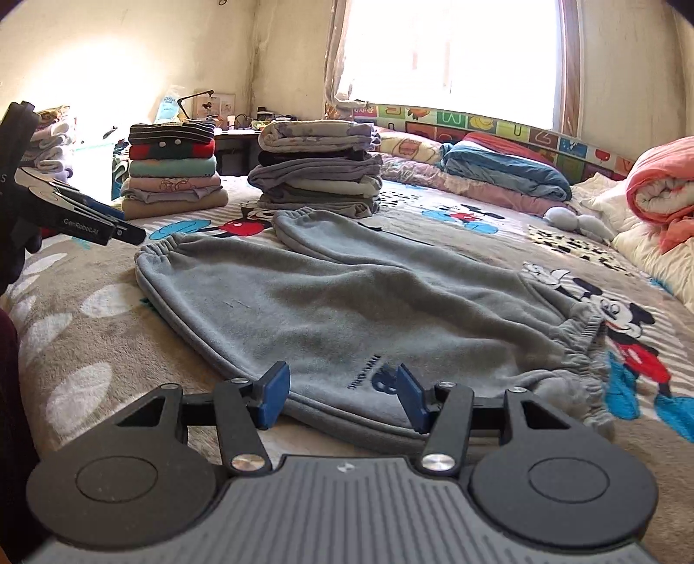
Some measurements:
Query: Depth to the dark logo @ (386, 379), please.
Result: 202 millimetres from the camera.
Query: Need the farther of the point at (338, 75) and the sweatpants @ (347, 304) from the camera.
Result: Probably the point at (338, 75).
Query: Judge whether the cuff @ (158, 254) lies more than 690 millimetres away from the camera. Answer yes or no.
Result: no
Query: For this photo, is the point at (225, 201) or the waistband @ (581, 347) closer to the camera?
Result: The waistband @ (581, 347), by the look of it.
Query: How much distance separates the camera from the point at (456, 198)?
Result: Around 1068 millimetres.
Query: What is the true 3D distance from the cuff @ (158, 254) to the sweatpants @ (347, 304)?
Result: Looks like 236 millimetres.
